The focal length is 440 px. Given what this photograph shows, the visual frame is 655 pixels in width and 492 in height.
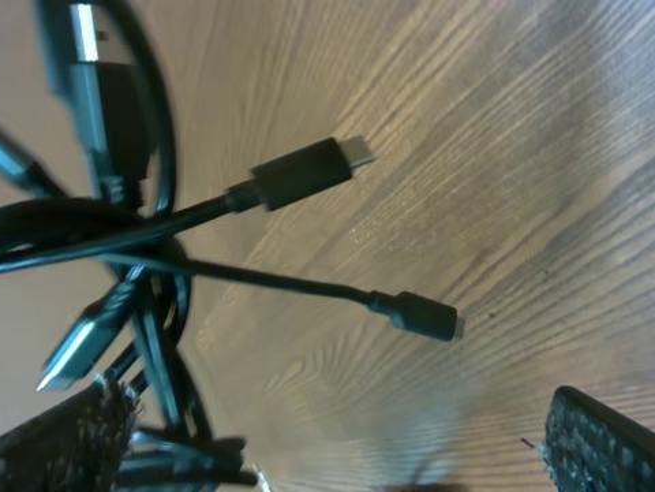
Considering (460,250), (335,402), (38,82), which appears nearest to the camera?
(460,250)

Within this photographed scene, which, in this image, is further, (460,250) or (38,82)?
(38,82)

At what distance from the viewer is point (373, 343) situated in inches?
18.21

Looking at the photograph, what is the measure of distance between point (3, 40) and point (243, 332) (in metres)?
0.526

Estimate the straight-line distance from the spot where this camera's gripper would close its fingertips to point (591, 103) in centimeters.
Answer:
22.4

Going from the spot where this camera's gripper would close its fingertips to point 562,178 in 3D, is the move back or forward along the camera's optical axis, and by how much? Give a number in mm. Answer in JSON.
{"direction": "forward", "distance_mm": 161}

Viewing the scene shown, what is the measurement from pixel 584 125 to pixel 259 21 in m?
0.327

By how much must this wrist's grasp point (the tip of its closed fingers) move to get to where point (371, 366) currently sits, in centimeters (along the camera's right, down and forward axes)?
(4.5, 9.6, 38.3)

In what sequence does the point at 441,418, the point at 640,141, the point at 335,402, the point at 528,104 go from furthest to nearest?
1. the point at 335,402
2. the point at 441,418
3. the point at 528,104
4. the point at 640,141

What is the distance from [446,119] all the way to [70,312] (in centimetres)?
93.4

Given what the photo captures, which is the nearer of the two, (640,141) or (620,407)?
(640,141)

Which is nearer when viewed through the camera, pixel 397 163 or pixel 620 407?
pixel 620 407

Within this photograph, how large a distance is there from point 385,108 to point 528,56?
120mm

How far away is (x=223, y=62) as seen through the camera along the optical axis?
1.689ft

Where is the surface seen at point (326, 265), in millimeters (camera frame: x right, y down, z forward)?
(0, 21, 482)

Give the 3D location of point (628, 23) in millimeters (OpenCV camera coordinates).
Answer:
(147, -108, 207)

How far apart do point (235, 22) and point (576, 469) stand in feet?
1.635

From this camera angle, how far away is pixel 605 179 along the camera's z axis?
238 millimetres

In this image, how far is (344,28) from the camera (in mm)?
352

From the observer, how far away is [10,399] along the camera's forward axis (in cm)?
86.2

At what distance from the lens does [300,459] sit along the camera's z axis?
0.735m

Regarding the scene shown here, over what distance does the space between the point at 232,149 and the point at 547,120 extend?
40.2 cm

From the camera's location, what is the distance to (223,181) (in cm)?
61.6

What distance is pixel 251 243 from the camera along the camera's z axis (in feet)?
1.992

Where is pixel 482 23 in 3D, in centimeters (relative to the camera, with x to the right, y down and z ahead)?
(9.4, -13.5, 26.3)

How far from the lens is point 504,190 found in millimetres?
288

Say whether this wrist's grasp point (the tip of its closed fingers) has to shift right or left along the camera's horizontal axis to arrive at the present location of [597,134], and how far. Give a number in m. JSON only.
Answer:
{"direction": "right", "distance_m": 0.143}
